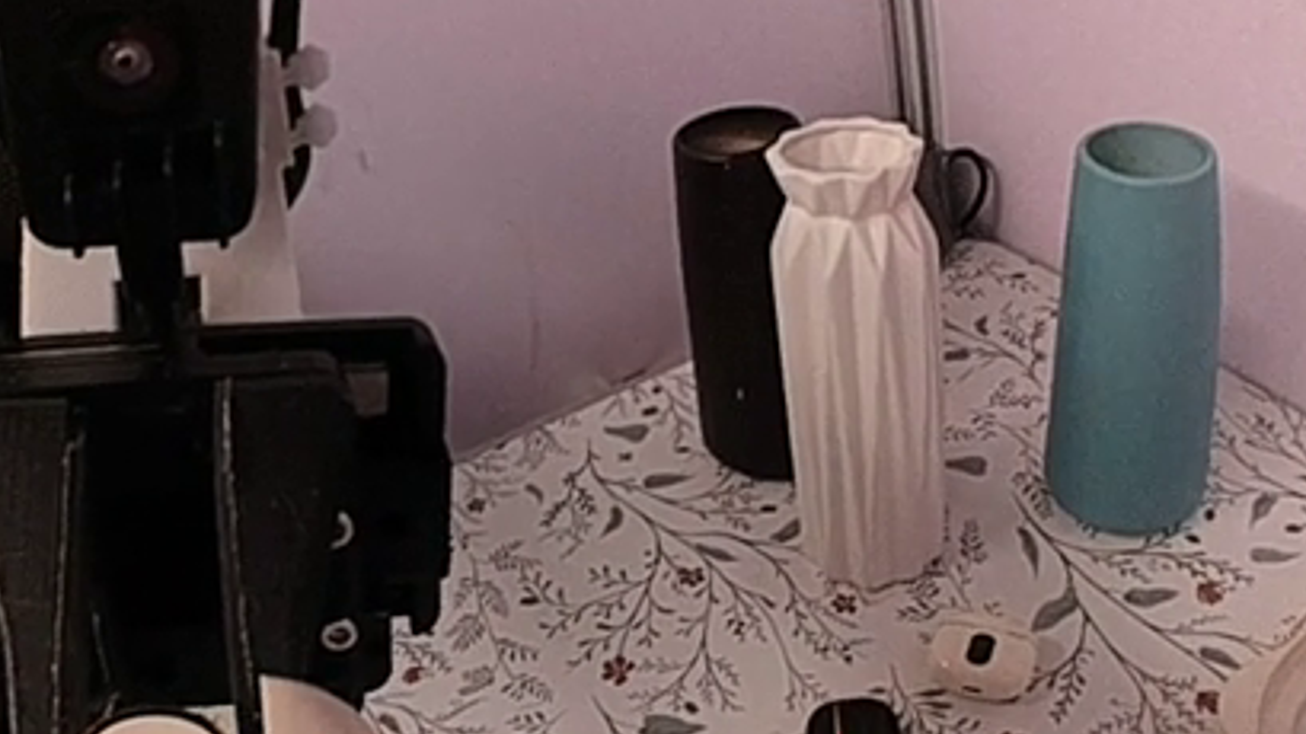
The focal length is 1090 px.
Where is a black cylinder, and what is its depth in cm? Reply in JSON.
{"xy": [729, 202], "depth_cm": 55.8}
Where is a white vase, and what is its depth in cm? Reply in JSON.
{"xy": [857, 250], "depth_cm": 45.8}
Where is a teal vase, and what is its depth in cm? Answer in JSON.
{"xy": [1141, 295], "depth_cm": 46.4}
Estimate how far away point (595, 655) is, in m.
0.575
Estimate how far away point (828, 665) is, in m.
0.533
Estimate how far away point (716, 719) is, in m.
0.522
